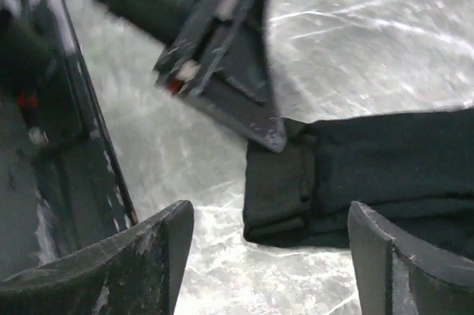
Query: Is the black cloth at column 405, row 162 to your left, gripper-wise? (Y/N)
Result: N.
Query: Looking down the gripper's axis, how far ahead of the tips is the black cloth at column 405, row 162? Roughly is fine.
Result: About 88 millimetres.
